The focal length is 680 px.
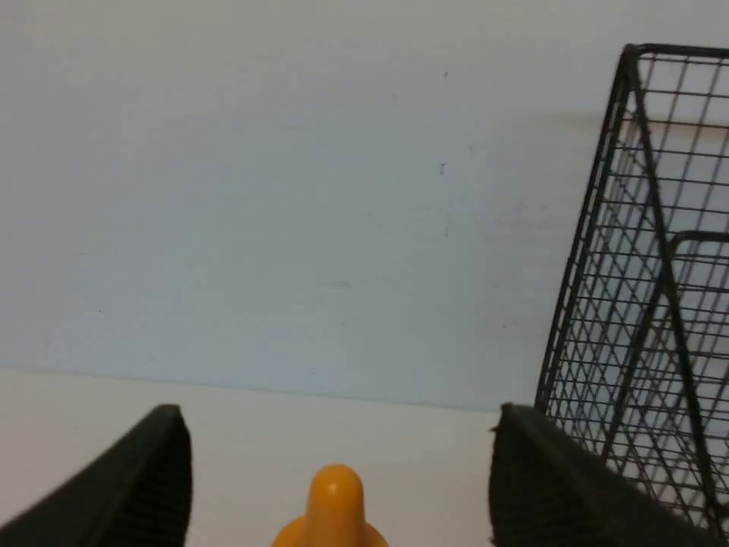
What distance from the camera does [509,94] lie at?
344 millimetres

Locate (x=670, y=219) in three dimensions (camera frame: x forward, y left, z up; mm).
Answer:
(366, -158, 28)

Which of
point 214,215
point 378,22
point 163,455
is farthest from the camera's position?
point 214,215

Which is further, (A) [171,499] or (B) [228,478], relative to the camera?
(B) [228,478]

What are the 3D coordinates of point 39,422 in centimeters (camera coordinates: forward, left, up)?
(40.6, 19.6, -9.0)

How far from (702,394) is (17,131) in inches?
16.35

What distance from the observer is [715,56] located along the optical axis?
320 mm

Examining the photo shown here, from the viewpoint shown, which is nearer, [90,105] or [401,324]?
[90,105]

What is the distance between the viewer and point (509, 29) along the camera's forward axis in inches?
12.90

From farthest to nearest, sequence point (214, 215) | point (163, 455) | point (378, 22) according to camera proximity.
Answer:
1. point (214, 215)
2. point (378, 22)
3. point (163, 455)

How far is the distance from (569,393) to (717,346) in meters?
0.084

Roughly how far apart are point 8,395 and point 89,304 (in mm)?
81

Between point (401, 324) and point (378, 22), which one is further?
point (401, 324)

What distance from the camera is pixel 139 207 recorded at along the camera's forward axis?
382mm

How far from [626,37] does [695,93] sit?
1.60 inches

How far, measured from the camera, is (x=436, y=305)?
1.332ft

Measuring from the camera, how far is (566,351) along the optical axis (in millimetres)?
398

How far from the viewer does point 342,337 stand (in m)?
0.420

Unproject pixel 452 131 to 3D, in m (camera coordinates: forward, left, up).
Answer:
(0.354, -0.045, 0.073)

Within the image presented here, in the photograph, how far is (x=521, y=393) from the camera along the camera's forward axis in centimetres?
43.4

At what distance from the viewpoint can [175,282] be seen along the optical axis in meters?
0.406

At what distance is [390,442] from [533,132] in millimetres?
203

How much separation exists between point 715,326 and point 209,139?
29.4 cm
